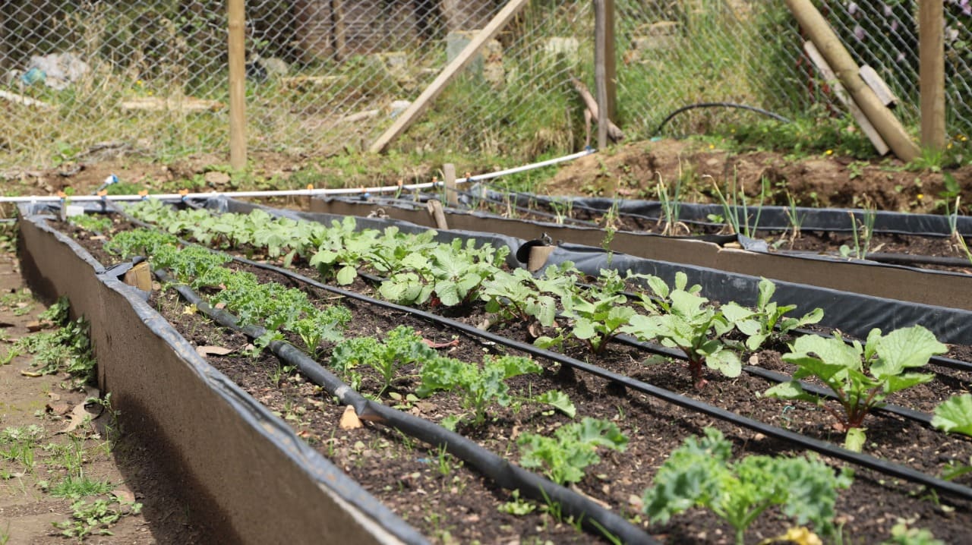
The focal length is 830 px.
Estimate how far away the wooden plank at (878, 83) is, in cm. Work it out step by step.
Endpoints: (861, 65), (894, 106)
Actual size ≈ 34.0 cm
Size in pixels = √((894 - 861)² + (106 - 65)²) = 53 px
Distance from the camera = focal length × actual size / size in pixels = 830 × 34.0 / 53 = 532.5 cm
